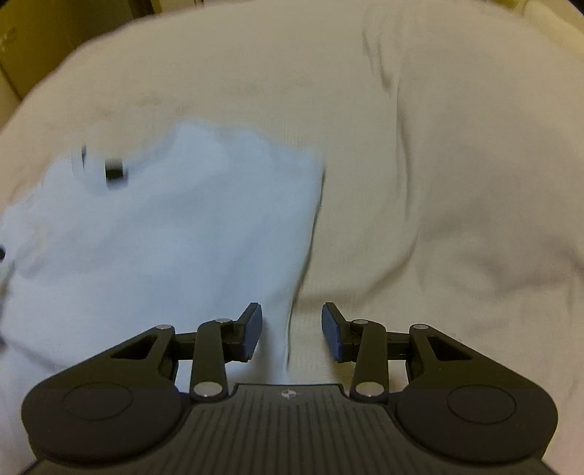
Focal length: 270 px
Operator: Hey, which is nearer the camera, pixel (351, 244) or pixel (117, 139)? Format: JSON
Robot: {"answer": "pixel (351, 244)"}
Operator: How far apart are pixel (304, 230) and pixel (427, 221) in real space, point to point? [mm] Format: JSON
Robot: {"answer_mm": 99}
Operator: What's the range from the camera to pixel (275, 225)? [mm] Format: JSON
Robot: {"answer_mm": 207}
Operator: Tell me the distance from the viewpoint to pixel (463, 116). [mm] Format: JSON
Robot: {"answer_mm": 232}
